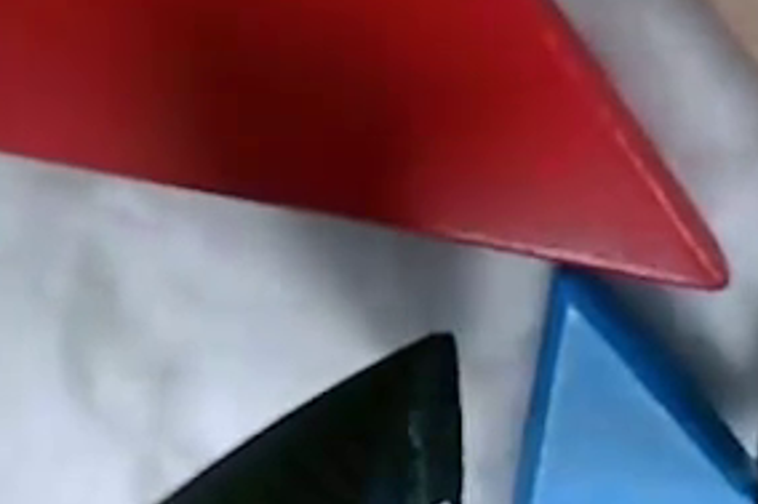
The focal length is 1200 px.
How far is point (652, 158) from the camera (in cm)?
10.6
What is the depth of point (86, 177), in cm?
11.4
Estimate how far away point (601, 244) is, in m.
0.107
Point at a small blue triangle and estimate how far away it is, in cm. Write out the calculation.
Location: (633, 473)
Edges: (520, 456), (753, 490)
Size in the image = √((753 − 520)² + (490 − 456)²) = 235 px
True size ≈ 2.3 cm
Depth = focal length × true size ÷ size in the image = 1200 × 2.3 ÷ 235 = 11.7 cm
